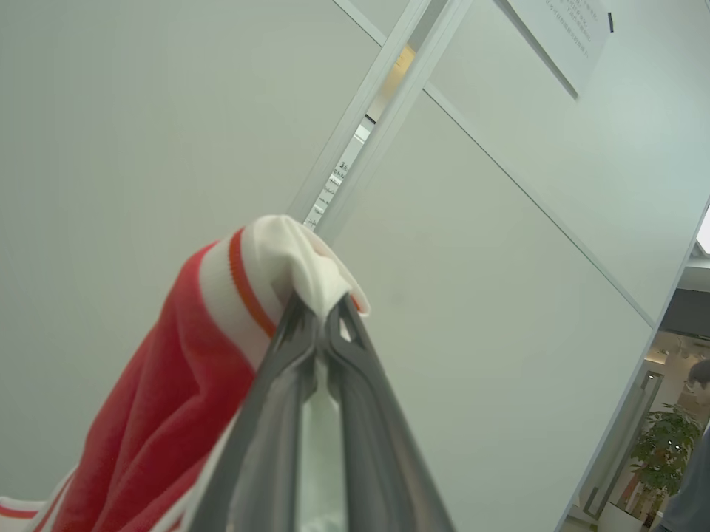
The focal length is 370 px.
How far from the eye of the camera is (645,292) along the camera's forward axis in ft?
3.503

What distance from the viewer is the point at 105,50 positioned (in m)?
0.396

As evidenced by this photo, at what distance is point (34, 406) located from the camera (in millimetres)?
415

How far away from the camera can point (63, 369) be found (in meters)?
0.426

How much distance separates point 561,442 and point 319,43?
3.450ft

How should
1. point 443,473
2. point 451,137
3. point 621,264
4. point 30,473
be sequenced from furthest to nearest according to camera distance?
point 621,264 > point 443,473 > point 451,137 > point 30,473

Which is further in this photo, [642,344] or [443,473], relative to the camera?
[642,344]

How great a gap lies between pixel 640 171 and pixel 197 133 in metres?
1.058

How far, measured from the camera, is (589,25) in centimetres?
81.9

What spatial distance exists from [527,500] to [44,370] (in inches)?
41.64

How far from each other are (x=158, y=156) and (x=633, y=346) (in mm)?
1262

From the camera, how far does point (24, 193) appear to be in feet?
1.245

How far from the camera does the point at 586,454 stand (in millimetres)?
1024

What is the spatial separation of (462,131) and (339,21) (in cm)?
28.7

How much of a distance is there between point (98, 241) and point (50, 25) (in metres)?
0.259

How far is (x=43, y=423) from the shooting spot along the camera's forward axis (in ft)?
1.384

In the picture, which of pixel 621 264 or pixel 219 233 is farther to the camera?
pixel 621 264

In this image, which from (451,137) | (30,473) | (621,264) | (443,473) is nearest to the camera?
(30,473)

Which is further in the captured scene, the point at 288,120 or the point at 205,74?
the point at 288,120

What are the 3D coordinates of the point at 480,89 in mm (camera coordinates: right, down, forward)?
(229, -327, 693)

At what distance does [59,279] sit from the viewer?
410 mm

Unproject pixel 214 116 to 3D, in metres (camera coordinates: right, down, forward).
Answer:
(-0.190, -0.204, 0.471)

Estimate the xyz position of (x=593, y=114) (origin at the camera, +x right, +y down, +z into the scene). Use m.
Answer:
(0.531, -0.339, 0.861)
